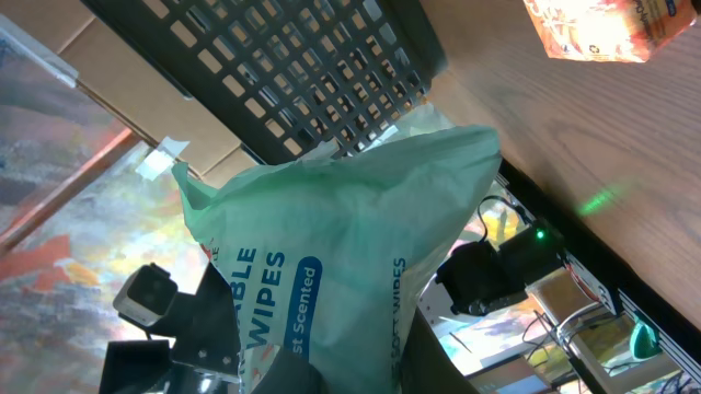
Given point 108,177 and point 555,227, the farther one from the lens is point 108,177.
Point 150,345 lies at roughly three hundred sixty-five millimetres from the camera.
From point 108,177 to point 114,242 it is two hundred eighty-four millimetres.
